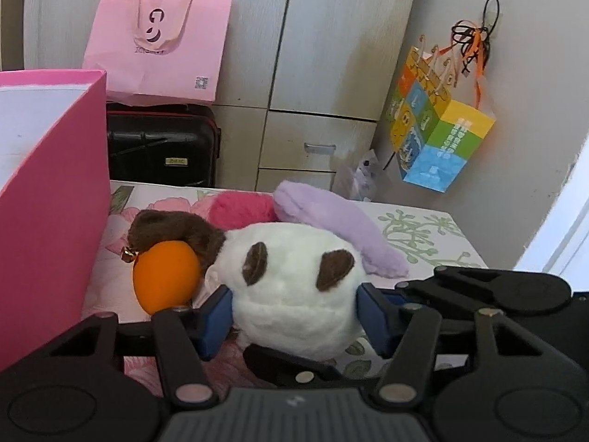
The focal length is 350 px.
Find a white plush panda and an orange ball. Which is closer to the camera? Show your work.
White plush panda: pixel (289, 291), depth ≈ 14.0 cm
Orange ball: pixel (166, 275), depth ≈ 17.4 cm
Depths: 14.0 < 17.4
Closer to the camera: white plush panda
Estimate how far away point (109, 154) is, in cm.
66.0
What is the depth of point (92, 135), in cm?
18.6
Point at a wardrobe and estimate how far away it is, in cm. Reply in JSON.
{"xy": [336, 17], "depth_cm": 80.9}
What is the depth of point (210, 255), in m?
0.181
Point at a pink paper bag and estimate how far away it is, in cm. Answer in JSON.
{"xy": [159, 44], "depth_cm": 64.7}
